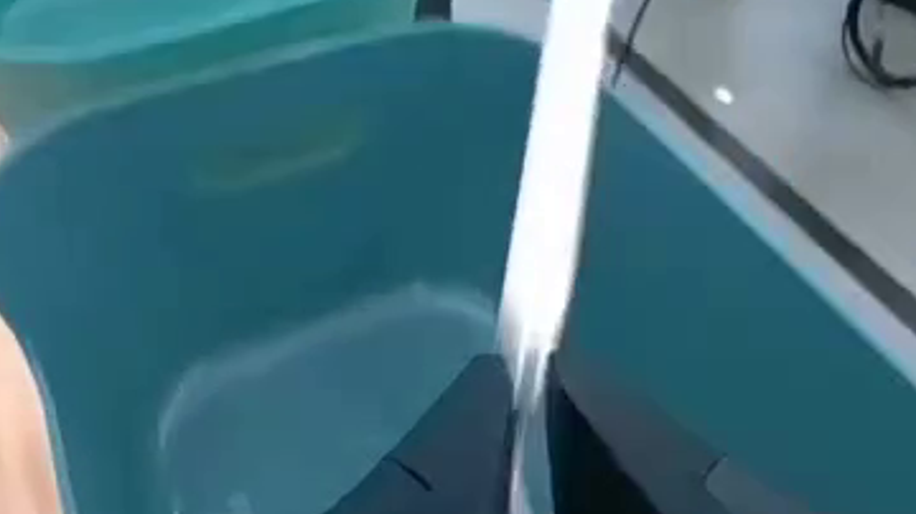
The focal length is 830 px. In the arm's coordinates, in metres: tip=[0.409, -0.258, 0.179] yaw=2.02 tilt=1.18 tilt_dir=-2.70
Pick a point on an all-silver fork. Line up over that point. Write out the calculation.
All-silver fork: pixel (563, 159)
Where the gripper would land: (536, 381)
Offset right in the picture ~ 0.003 m
Offset up in the picture ~ 0.027 m
Picture right, in the arm's axes = (cos(yaw), sin(yaw)) = (cos(2.02), sin(2.02)) = (-0.434, 0.901)
Picture up, in the arm's axes = (-sin(yaw), cos(yaw)) = (-0.901, -0.434)
Move = offset right * picture right + offset up * picture up = 0.003 * (-0.434, 0.901) + 0.027 * (-0.901, -0.434) = (-0.026, -0.009) m
New position = tip + move = (0.409, -0.258) + (-0.026, -0.009) = (0.383, -0.267) m
Length of the move = sqrt((-0.026)**2 + (-0.009)**2) = 0.028 m
Lined up already (within 0.02 m)? 0.028 >= 0.02, so no
